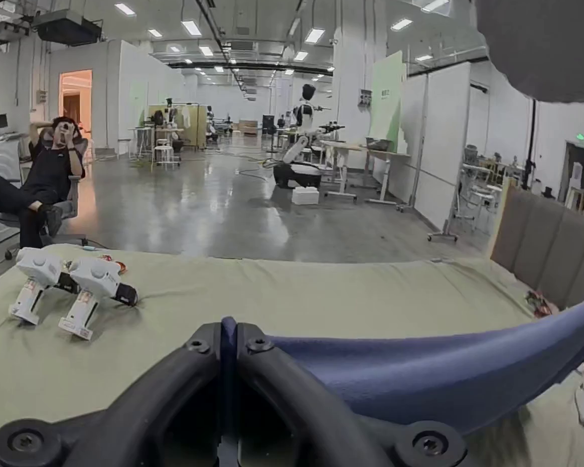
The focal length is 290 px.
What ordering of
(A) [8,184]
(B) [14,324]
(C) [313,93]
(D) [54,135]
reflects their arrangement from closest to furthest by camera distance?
(B) [14,324] → (A) [8,184] → (D) [54,135] → (C) [313,93]

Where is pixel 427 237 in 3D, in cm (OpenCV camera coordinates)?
(144.1, 6.4, 284.2)

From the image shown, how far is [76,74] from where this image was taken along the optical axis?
15.016 ft

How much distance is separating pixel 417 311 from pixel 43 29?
749.0 cm

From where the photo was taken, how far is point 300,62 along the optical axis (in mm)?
6372

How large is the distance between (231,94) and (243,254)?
17.895 ft

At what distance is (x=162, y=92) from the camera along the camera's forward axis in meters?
5.691

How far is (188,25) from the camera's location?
17.604ft

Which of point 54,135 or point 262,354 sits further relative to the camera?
point 54,135

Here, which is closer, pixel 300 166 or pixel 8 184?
pixel 8 184

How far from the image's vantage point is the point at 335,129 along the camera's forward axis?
386.7cm

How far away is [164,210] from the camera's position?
2806 mm

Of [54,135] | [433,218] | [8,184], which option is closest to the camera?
[8,184]

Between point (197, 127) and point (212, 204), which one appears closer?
point (212, 204)

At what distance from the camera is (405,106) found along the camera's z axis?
3647mm

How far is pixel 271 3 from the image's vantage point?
17.925 ft

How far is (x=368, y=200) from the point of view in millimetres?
3946

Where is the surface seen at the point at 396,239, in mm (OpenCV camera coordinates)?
(1033, 69, 2721)

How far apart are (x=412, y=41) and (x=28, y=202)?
7.727 m

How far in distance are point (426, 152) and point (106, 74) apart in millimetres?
6561

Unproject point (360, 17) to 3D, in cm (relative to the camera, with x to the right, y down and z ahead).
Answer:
(172.7, -444.4, 482.8)

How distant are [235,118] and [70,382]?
21.763ft

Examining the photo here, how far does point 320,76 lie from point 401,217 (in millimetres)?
4633
